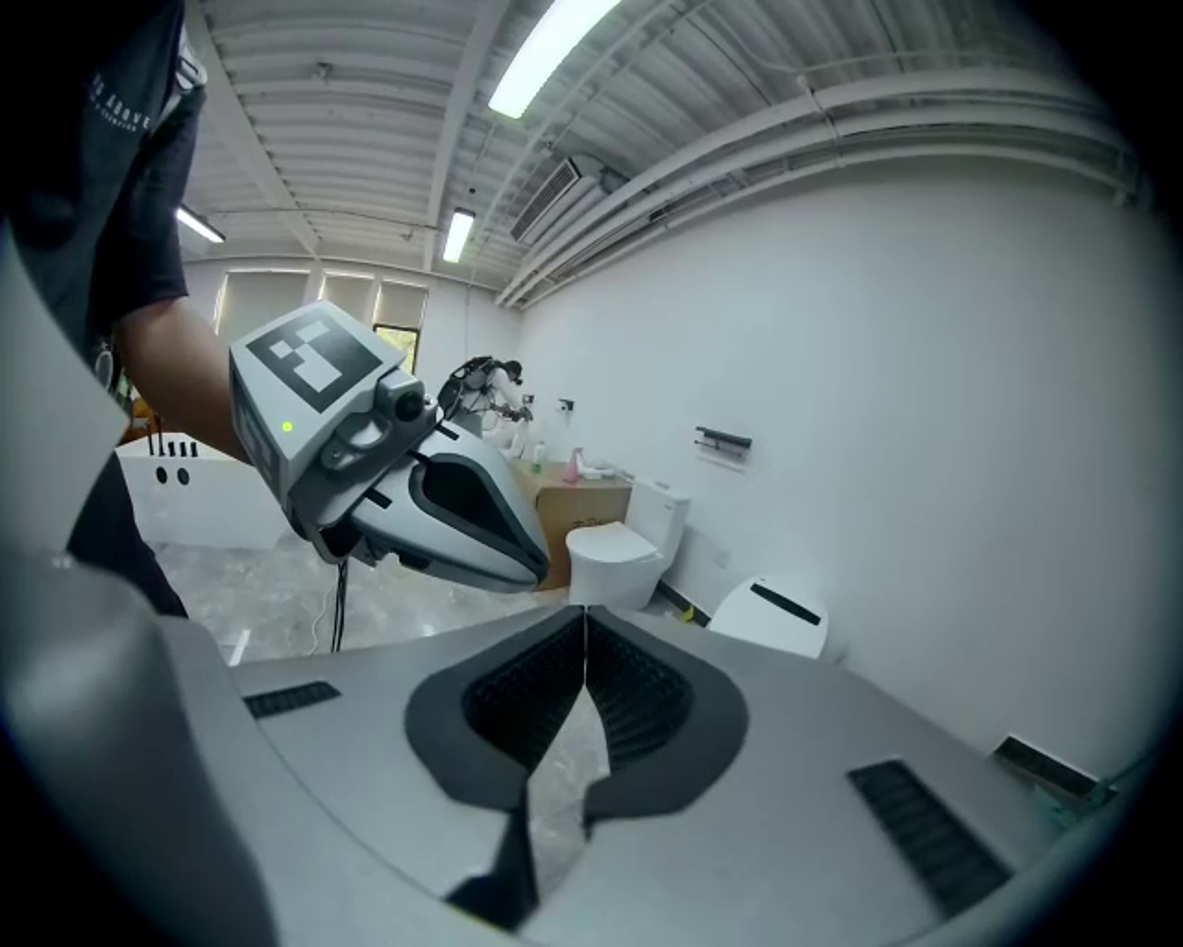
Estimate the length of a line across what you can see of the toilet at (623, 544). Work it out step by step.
Actual span ≈ 58.1 cm
Edge pixels: (570, 534), (674, 554)
Apparent span = √((674 − 570)² + (554 − 534)²) = 106 px
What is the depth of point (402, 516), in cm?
12.3
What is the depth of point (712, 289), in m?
1.472
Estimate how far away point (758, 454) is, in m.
1.273
